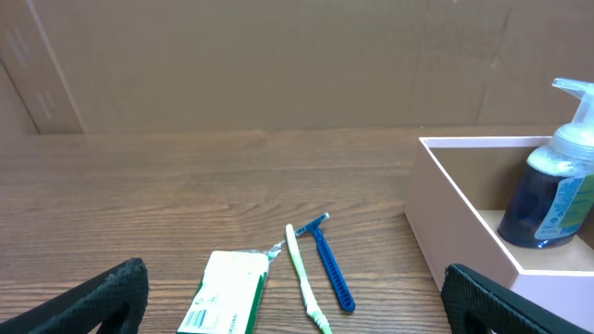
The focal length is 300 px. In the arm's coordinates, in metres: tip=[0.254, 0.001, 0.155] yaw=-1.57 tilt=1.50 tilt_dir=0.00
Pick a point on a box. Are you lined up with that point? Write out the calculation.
Box: pixel (469, 168)
Where the gripper would land if lowered vertically: below the image
Offset right in the image ≈ 0.198 m
Offset up in the image ≈ 0.233 m
Image right, in the arm's axes = (cos(yaw), sin(yaw)) = (cos(-1.57), sin(-1.57)) = (0.001, -1.000)
Image up, in the arm's axes = (-sin(yaw), cos(yaw)) = (1.000, 0.001)
Move = offset right × image right + offset up × image up = 0.198 × (0.001, -1.000) + 0.233 × (1.000, 0.001) = (0.233, -0.198) m
Target = tip + move = (0.254, 0.001) + (0.233, -0.198) = (0.487, -0.197) m
Length of the move = √(0.233² + (-0.198)²) = 0.306 m
Lined up (within 0.02 m)? 0.306 ≥ 0.02, so no
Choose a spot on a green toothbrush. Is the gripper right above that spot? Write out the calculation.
Green toothbrush: pixel (312, 309)
Where the gripper would land if lowered vertically: below the image
Offset right in the image ≈ 0.013 m
Offset up in the image ≈ 0.096 m
Image right, in the arm's axes = (cos(yaw), sin(yaw)) = (cos(-1.57), sin(-1.57)) = (0.001, -1.000)
Image up, in the arm's axes = (-sin(yaw), cos(yaw)) = (1.000, 0.001)
Move = offset right × image right + offset up × image up = 0.013 × (0.001, -1.000) + 0.096 × (1.000, 0.001) = (0.096, -0.013) m
Target = tip + move = (0.254, 0.001) + (0.096, -0.013) = (0.350, -0.012) m
Length of the move = √(0.096² + (-0.013)²) = 0.097 m
Lined up (within 0.02 m)? 0.097 ≥ 0.02, so no
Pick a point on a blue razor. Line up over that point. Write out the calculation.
Blue razor: pixel (312, 227)
Where the gripper would land if lowered vertically: below the image
Offset right in the image ≈ 0.017 m
Offset up in the image ≈ 0.202 m
Image right, in the arm's axes = (cos(yaw), sin(yaw)) = (cos(-1.57), sin(-1.57)) = (0.001, -1.000)
Image up, in the arm's axes = (-sin(yaw), cos(yaw)) = (1.000, 0.001)
Move = offset right × image right + offset up × image up = 0.017 × (0.001, -1.000) + 0.202 × (1.000, 0.001) = (0.202, -0.017) m
Target = tip + move = (0.254, 0.001) + (0.202, -0.017) = (0.456, -0.016) m
Length of the move = √(0.202² + (-0.017)²) = 0.203 m
Already lined up (within 0.02 m)? 0.203 ≥ 0.02, so no
